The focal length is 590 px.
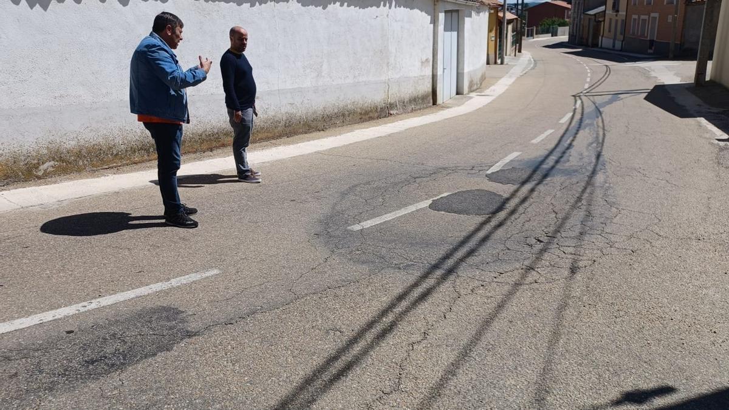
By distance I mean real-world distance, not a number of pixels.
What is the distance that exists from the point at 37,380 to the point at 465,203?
490 cm

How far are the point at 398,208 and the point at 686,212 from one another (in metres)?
3.30

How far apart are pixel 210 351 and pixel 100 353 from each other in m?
0.67

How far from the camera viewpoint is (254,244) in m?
5.61

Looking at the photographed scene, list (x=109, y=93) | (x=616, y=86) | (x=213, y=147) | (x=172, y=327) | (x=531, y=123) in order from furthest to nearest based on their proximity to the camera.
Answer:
(x=616, y=86), (x=531, y=123), (x=213, y=147), (x=109, y=93), (x=172, y=327)

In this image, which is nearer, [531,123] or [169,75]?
[169,75]

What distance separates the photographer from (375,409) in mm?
3158

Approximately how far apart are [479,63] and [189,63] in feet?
53.5

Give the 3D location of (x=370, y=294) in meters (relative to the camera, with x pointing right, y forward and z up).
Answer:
(0.05, 4.52, -0.69)

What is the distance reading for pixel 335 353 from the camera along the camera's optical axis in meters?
3.69

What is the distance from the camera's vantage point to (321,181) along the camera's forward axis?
8.10m

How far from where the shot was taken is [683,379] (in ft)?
11.4

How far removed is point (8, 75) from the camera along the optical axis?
743 cm

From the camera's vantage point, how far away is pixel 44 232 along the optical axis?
19.0ft

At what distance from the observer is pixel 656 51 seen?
44.2m

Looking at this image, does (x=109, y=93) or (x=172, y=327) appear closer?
(x=172, y=327)

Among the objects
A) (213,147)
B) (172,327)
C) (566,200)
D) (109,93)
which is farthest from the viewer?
(213,147)

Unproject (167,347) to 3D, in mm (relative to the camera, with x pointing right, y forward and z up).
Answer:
(-1250, 3727, -901)

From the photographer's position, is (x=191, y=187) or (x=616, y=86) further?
(x=616, y=86)

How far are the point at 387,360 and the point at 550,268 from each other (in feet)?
6.87

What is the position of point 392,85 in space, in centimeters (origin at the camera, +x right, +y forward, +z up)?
(71, 1506, 307)

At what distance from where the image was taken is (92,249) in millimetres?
5379

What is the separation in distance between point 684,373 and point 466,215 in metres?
3.24
